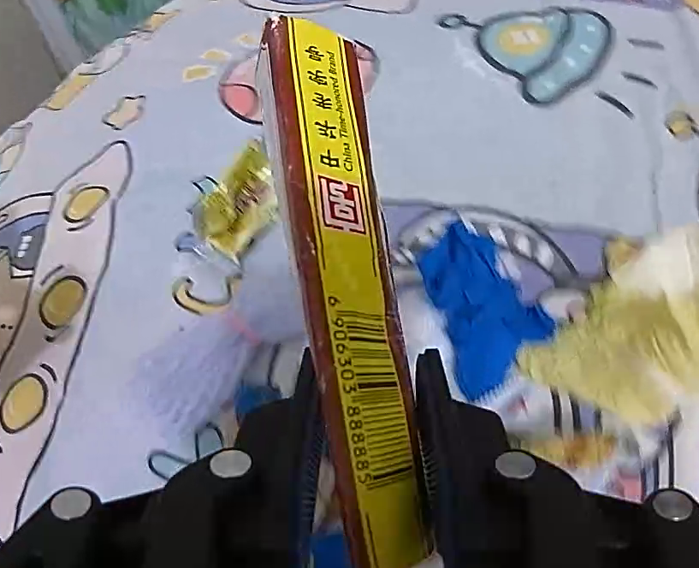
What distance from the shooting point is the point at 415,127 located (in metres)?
0.375

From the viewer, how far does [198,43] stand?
21.55 inches

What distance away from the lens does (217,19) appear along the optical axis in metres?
0.577

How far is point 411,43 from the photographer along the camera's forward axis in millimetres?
449

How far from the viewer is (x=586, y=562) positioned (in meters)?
0.057

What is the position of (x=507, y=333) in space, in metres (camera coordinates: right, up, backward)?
(0.076, -0.025, -0.247)

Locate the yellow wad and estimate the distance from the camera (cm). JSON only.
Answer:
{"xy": [643, 326], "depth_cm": 21.7}

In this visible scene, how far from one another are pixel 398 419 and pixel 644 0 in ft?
1.759

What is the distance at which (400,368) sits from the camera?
0.106 m

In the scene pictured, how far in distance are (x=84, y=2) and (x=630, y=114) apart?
85.57 inches

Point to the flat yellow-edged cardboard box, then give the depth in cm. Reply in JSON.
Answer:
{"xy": [341, 265], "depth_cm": 10.4}

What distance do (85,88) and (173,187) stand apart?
0.275 metres

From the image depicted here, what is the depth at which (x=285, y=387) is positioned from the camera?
0.900ft

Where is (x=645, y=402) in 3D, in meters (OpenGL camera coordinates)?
(0.133, -0.057, -0.208)

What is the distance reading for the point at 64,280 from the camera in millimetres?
364

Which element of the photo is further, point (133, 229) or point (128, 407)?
point (133, 229)

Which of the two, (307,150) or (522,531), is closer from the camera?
(522,531)

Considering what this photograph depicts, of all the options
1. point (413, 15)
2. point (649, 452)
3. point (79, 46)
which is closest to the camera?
point (649, 452)
